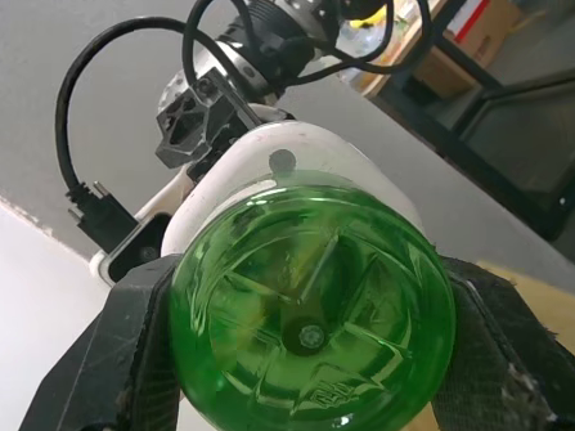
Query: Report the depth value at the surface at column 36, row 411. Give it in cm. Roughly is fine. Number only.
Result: 6
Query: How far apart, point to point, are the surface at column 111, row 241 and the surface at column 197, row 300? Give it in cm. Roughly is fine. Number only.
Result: 15
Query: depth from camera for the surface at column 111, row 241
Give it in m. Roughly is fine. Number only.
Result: 0.22
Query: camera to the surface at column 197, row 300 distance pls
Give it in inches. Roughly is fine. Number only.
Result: 3
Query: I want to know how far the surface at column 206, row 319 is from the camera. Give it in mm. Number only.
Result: 77
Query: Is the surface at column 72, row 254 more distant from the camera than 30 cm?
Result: yes
